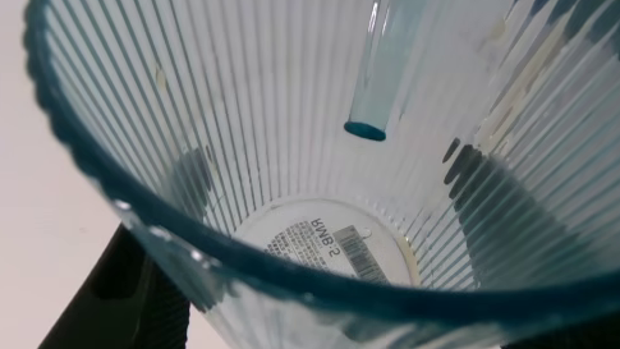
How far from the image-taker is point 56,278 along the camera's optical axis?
333 mm

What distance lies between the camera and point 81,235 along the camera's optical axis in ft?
1.120

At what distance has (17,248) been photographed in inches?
13.28

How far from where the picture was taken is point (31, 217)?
0.344 meters

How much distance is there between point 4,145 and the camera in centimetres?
35.8

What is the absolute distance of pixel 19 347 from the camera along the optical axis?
320 mm

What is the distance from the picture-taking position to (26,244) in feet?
1.110

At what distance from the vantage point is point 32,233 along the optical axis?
34.1cm

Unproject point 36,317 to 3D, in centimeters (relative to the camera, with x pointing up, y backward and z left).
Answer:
(-11.7, -32.6, 22.3)

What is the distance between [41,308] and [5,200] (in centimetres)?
10.0

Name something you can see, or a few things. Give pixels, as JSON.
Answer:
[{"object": "cup", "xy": [335, 244]}]

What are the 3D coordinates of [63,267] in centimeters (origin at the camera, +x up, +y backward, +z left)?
(-7.8, -33.5, 20.6)
